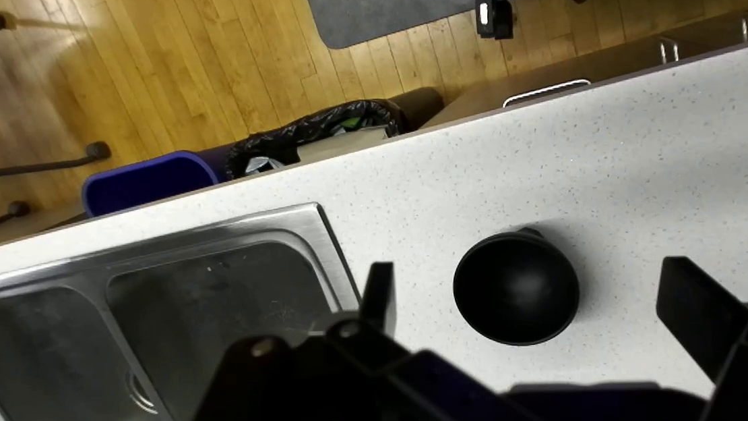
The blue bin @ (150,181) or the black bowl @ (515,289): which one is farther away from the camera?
blue bin
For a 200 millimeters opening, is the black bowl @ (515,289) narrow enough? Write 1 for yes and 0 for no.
1
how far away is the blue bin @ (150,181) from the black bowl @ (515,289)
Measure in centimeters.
96.7
